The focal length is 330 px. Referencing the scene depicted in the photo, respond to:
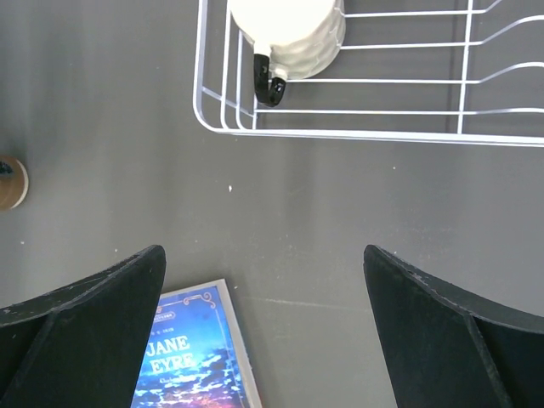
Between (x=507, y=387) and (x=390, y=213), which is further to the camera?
(x=390, y=213)

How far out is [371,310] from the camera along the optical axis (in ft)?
1.098

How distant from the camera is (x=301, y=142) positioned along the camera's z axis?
0.340 metres

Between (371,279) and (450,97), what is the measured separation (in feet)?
0.836

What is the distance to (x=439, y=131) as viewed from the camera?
1.034 ft

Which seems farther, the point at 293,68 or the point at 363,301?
the point at 363,301

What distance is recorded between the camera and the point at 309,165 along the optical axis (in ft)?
1.113

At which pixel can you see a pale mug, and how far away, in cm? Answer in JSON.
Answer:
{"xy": [288, 34], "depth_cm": 24.0}

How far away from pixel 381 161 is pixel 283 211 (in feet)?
0.358

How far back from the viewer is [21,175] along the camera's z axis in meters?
0.393

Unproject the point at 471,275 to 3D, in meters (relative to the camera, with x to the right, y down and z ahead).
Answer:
(0.191, 0.066, 0.316)

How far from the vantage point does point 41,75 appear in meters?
0.393

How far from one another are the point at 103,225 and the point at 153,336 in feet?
0.459

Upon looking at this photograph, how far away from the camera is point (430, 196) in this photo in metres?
0.320

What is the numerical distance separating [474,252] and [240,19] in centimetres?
29.1

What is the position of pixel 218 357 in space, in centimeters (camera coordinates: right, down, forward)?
(-5.4, 15.2, 33.5)

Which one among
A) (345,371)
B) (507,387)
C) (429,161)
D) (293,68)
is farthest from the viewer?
(345,371)

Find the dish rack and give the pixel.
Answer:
(340, 133)

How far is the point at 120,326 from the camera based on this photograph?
106mm
